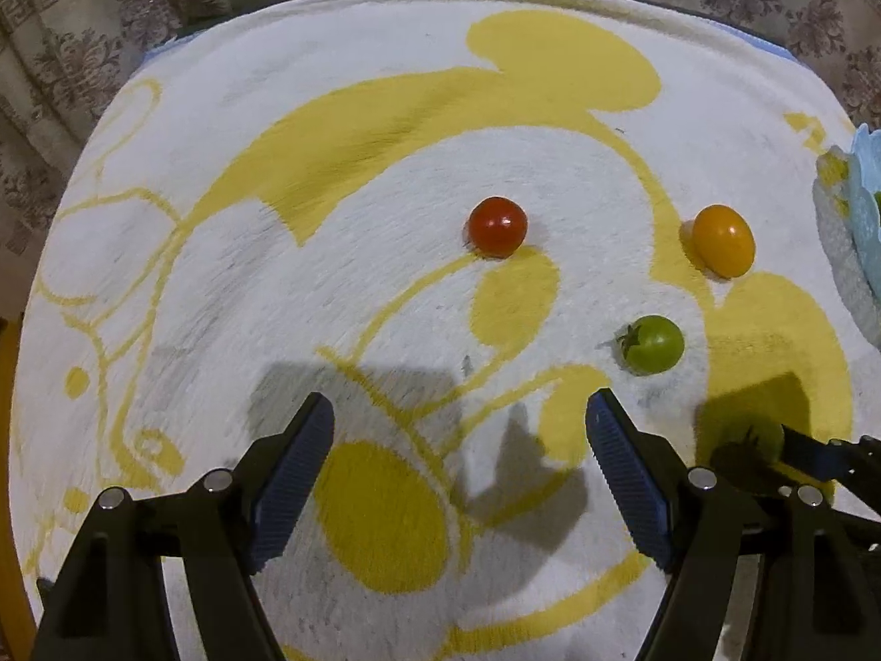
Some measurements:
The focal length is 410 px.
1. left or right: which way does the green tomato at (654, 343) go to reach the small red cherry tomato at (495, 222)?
left
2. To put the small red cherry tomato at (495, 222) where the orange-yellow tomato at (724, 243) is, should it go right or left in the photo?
right
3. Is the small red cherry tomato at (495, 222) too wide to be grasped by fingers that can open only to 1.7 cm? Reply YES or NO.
YES
